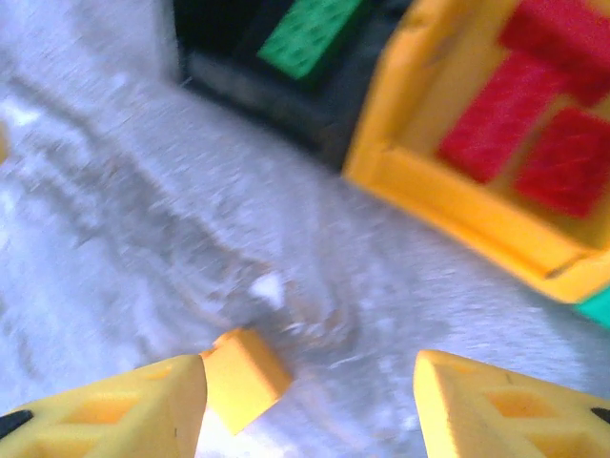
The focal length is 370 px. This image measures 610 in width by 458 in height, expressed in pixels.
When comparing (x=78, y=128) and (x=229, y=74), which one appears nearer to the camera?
(x=229, y=74)

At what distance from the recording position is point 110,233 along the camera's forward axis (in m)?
0.243

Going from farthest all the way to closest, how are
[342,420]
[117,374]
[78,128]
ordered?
[78,128], [117,374], [342,420]

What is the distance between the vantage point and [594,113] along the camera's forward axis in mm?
195

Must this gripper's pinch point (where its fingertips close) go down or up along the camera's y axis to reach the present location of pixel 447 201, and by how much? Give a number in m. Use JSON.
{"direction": "up", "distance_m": 0.048}

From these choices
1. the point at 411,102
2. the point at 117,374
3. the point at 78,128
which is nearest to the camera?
the point at 411,102

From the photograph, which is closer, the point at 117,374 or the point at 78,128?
the point at 117,374

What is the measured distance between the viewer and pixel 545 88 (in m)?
0.185

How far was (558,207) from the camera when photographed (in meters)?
0.174

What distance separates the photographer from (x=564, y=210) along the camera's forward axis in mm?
174

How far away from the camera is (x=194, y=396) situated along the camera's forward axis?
8.6 cm

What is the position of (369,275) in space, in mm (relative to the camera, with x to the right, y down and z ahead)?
(36, 26, 211)

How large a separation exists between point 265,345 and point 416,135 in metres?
0.148

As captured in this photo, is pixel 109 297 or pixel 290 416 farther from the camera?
pixel 109 297

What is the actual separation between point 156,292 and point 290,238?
9.1 cm

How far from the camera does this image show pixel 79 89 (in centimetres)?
26.2

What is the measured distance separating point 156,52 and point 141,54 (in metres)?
0.012

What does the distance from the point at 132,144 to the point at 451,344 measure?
0.766 ft

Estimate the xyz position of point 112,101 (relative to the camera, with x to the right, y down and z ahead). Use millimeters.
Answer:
(-134, -88, 255)

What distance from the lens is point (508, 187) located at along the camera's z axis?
192 millimetres

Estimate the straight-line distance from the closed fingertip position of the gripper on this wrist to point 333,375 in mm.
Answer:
124

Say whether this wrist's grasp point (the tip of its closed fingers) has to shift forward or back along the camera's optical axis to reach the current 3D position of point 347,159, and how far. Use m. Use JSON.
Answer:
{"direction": "forward", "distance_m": 0.089}

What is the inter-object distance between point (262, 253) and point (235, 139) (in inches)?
2.93

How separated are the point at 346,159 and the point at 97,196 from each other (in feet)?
0.568

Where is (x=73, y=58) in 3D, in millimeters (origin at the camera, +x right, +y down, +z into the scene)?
(-168, -123, 266)

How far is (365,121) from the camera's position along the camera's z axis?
0.163 meters

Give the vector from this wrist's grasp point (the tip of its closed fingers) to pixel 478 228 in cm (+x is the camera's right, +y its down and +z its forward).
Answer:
(7.7, -3.6, 7.5)
